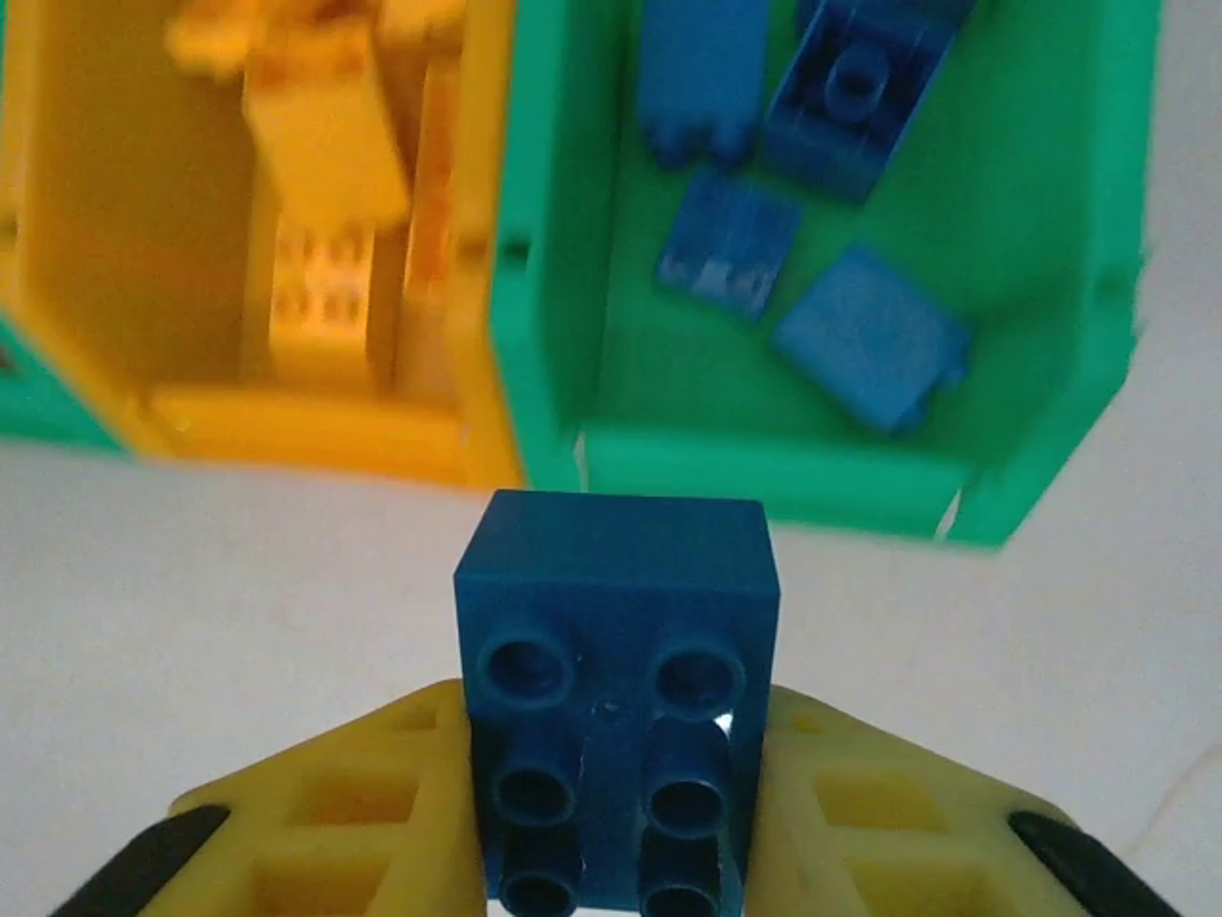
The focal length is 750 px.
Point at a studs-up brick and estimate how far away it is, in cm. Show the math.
Location: (319, 123)
Edges: (258, 146), (390, 115)
Span in pixels = √((390 − 258)² + (146 − 115)²) = 136 px
Actual span ≈ 3.4 cm
Depth = focal length × actual span / span in pixels = 750 × 3.4 / 136 = 18.8 cm
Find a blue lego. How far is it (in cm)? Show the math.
Location: (617, 616)
Edges: (466, 703), (766, 703)
Span in pixels = 766 − 466 = 300 px
Actual span ≈ 3.1 cm
Depth = focal length × actual span / span in pixels = 750 × 3.1 / 300 = 7.8 cm
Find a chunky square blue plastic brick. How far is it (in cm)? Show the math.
Location: (732, 237)
Edges: (674, 221), (782, 265)
Span in pixels = √((782 − 674)² + (265 − 221)²) = 117 px
Actual span ≈ 3.1 cm
Depth = focal length × actual span / span in pixels = 750 × 3.1 / 117 = 19.9 cm
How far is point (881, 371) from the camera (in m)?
0.186
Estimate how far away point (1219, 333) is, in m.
0.203
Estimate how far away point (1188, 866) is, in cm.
20.9
